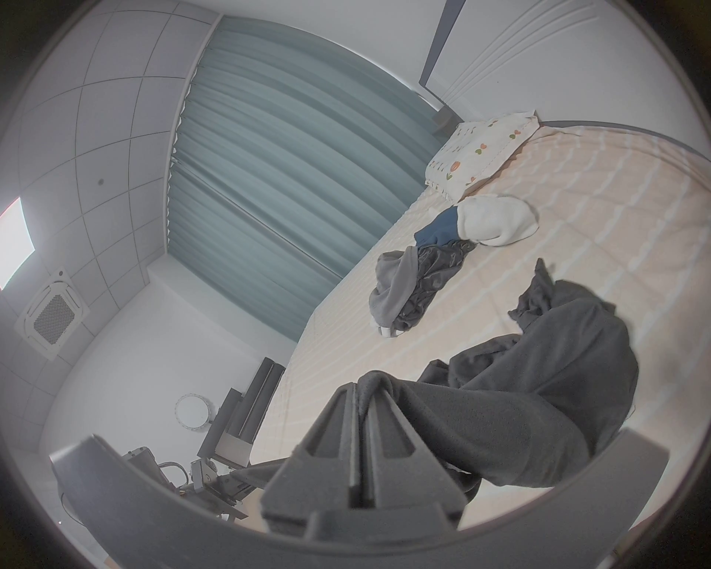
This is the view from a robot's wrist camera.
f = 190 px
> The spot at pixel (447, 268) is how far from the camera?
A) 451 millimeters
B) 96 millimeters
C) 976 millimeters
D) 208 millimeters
A) 451 millimeters
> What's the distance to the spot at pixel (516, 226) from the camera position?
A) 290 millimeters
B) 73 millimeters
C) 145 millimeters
A) 290 millimeters
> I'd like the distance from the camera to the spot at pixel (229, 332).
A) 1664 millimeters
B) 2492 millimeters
B) 2492 millimeters
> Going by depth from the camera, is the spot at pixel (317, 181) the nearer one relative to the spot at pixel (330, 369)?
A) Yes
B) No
B) No
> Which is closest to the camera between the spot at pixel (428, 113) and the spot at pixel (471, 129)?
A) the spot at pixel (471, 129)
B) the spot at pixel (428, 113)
A) the spot at pixel (471, 129)
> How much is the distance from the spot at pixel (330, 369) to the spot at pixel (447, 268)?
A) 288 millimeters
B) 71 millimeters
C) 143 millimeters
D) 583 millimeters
D) 583 millimeters
